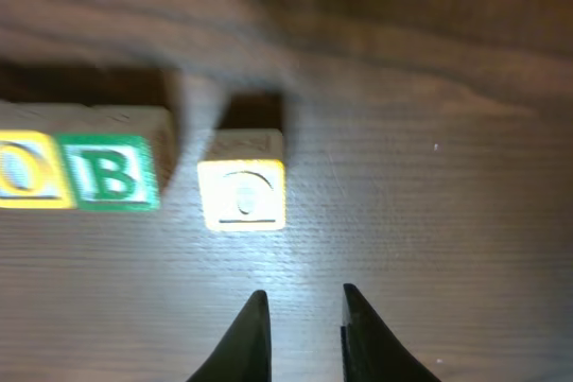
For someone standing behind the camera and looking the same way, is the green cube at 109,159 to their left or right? left
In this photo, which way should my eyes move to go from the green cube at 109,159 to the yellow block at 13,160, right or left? left
